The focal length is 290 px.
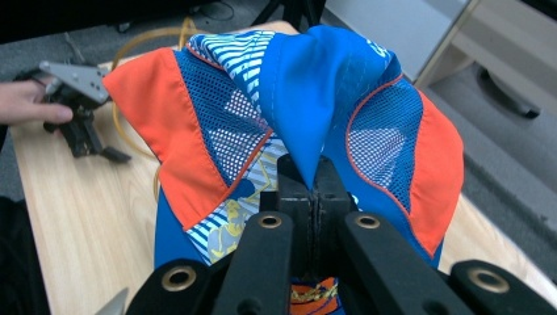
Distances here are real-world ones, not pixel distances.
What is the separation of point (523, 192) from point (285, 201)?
65.36 inches

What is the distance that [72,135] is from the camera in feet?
1.253

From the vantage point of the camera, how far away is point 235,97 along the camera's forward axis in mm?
126

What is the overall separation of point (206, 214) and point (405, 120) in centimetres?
9.8

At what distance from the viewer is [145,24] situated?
1615 millimetres

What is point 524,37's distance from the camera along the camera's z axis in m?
1.103

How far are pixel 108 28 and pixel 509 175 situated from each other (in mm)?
2190

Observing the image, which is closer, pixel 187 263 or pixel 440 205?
pixel 187 263

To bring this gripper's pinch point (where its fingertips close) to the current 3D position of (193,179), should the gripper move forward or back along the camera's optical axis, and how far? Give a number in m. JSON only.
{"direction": "forward", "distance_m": 0.019}

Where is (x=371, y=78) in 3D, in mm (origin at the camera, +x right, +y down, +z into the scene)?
(38, -33, 117)

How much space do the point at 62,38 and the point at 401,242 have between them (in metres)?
1.916

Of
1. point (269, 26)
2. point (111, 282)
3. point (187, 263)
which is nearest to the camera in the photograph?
point (187, 263)

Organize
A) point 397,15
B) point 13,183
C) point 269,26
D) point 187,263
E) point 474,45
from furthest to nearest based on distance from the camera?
1. point 397,15
2. point 474,45
3. point 13,183
4. point 269,26
5. point 187,263

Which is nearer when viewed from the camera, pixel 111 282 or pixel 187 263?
pixel 187 263

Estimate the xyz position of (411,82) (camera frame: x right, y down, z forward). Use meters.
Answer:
(0.718, -0.404, 1.527)

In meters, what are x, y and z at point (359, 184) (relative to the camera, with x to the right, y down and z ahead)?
(0.034, 0.011, 0.118)

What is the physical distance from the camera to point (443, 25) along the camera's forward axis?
1274mm

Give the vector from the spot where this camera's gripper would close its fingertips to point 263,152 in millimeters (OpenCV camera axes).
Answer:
(-15, -8, 14)

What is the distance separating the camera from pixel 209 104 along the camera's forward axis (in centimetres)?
12.9

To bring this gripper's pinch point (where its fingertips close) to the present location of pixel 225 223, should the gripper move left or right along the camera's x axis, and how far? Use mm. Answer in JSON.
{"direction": "left", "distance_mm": 32}

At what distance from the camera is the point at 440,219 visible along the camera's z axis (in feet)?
0.391

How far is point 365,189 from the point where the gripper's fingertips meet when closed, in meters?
0.029

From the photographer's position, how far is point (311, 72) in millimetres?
101

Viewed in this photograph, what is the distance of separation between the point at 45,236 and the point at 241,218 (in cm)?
38.7

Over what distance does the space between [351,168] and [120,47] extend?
5.646 feet

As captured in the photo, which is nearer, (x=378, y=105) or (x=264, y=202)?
(x=264, y=202)

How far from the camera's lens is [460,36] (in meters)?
1.266
